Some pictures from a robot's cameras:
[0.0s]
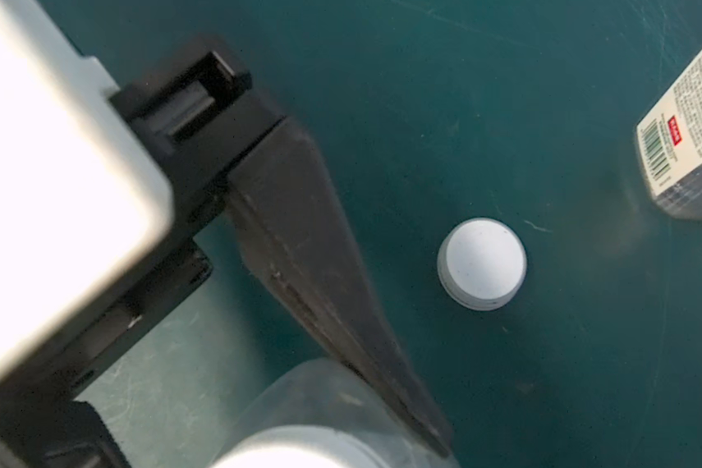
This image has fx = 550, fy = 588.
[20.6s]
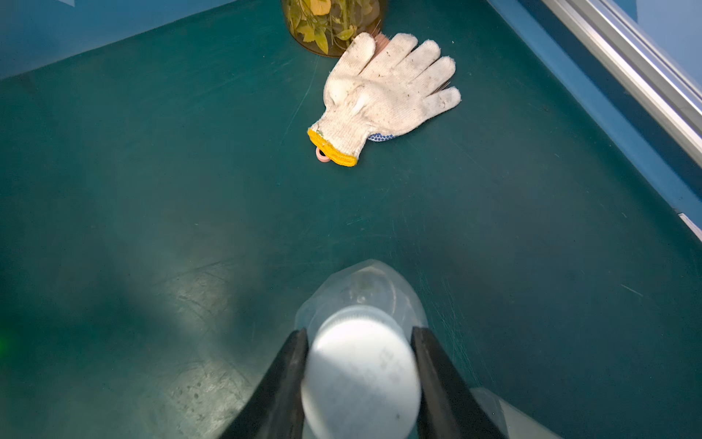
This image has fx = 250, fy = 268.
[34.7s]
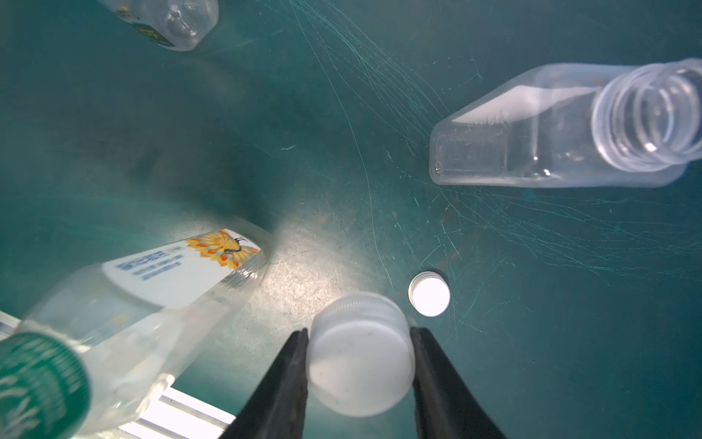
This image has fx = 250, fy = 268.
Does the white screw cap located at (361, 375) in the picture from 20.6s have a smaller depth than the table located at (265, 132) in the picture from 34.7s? yes
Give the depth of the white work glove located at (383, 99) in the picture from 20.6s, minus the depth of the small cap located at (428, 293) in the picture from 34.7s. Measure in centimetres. 4.4 cm
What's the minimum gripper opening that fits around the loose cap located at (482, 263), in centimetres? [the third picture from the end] roughly 4.3 cm
